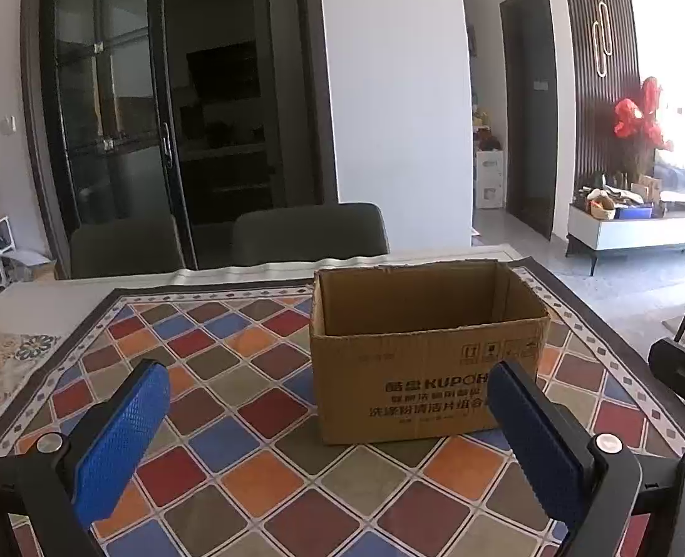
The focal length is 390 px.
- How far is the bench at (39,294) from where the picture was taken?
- Close to 31.7 inches.
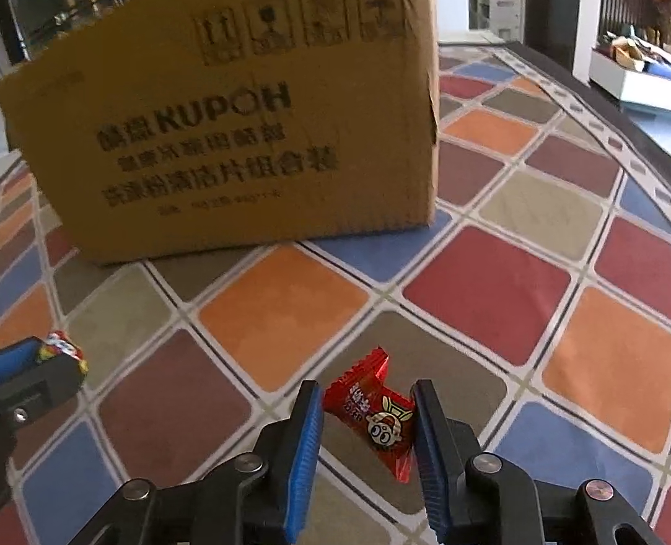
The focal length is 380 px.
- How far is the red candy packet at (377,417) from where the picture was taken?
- Close to 4.1 inches.
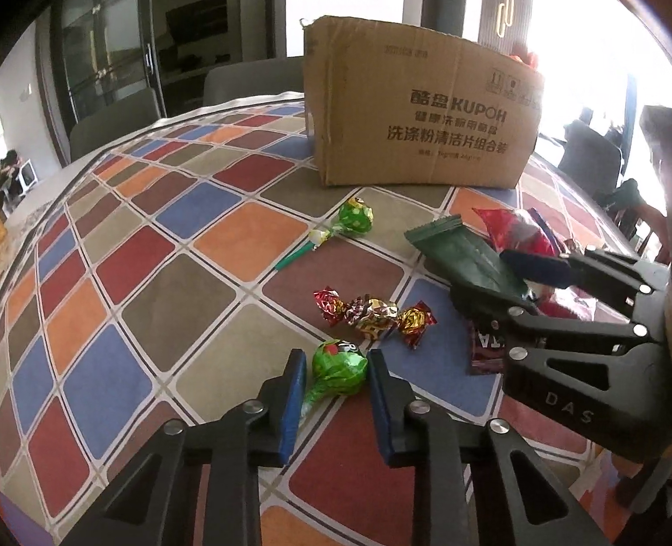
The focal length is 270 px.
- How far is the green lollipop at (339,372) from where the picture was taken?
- Close to 4.1 inches.
